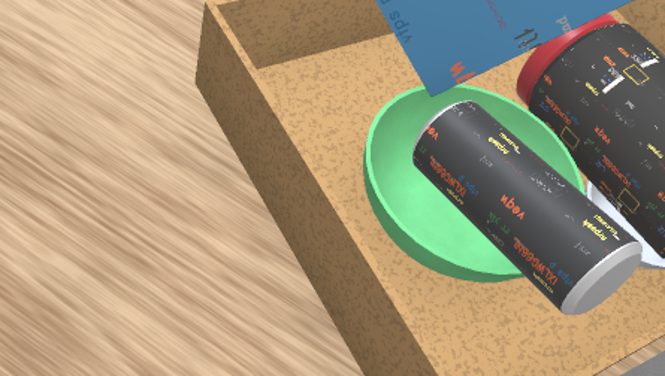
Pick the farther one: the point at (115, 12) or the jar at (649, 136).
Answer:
the point at (115, 12)
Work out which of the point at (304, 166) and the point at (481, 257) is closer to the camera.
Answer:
the point at (304, 166)
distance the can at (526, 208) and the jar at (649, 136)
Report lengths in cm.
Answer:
10 cm
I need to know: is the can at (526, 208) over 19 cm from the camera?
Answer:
yes
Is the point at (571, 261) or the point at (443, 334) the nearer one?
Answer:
the point at (571, 261)
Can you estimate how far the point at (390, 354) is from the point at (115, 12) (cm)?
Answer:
33 cm
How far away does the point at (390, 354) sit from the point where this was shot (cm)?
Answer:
38 cm
